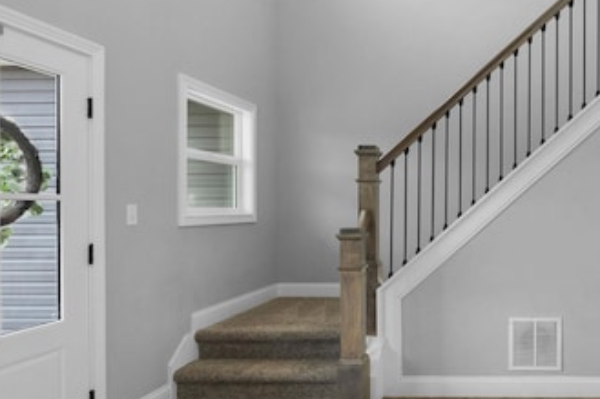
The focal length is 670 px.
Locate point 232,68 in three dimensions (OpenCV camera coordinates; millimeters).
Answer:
(-521, -1048, 5538)

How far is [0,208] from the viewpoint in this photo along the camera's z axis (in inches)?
124

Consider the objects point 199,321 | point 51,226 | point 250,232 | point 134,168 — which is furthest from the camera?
point 250,232

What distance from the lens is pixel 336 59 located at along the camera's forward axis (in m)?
6.44

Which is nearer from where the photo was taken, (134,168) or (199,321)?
(134,168)

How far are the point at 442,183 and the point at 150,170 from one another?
2.93 meters

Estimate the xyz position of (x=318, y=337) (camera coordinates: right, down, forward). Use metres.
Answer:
(0.14, 0.97, 4.72)

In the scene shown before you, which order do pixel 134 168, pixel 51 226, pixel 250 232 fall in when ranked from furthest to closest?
pixel 250 232 > pixel 134 168 > pixel 51 226

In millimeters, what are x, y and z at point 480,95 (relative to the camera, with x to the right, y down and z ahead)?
(1674, -965, 6081)

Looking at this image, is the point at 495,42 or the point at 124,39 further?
the point at 495,42

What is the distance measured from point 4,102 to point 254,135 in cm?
290

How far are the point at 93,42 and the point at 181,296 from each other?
1755mm

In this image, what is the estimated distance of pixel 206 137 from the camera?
5.42 m

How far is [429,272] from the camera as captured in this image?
4.50 metres

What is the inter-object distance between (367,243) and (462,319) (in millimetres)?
843

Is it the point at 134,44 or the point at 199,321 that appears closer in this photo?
the point at 134,44

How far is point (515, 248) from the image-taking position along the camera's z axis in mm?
4398

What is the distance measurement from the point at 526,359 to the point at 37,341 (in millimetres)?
2972

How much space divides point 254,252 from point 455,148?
6.77ft

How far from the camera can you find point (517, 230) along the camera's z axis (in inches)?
173

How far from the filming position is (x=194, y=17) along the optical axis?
486cm

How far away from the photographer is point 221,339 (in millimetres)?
4814

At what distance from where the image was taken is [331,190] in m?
6.43
